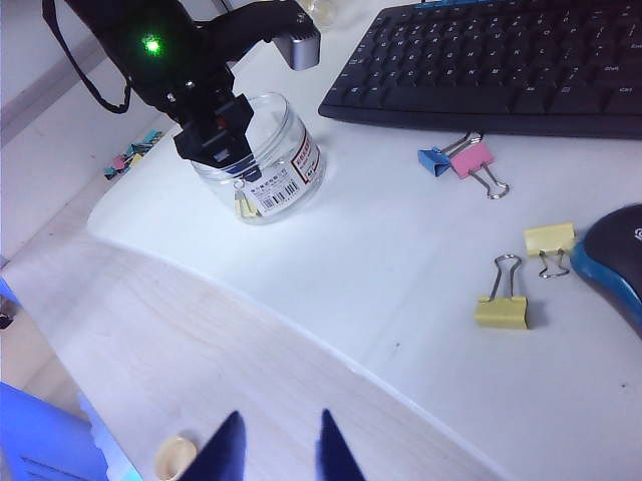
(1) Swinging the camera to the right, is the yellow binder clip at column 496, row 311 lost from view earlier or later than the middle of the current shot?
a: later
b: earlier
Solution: a: later
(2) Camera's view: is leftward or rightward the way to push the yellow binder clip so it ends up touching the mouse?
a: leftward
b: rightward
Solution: b: rightward
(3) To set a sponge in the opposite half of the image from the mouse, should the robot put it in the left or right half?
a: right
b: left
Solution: b: left
